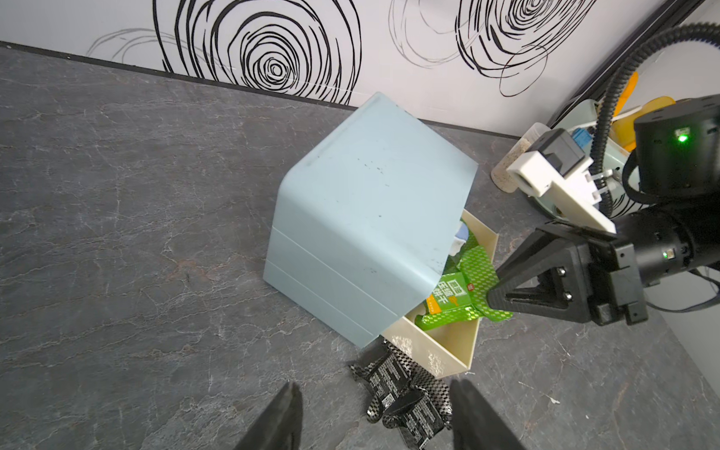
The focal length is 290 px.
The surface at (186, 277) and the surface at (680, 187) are 43.8 cm apart.
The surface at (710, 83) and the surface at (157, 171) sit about 97.6 cm from each other.
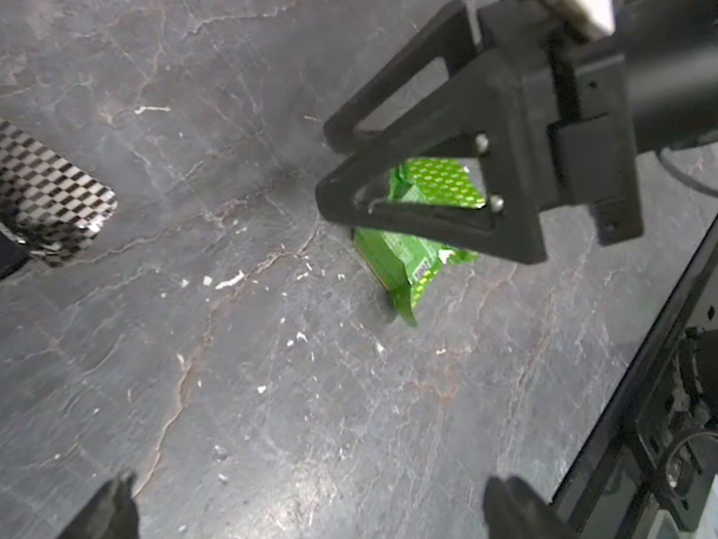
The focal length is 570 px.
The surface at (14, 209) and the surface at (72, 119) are 4.6 cm apart.
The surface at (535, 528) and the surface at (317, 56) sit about 24.7 cm from each other.
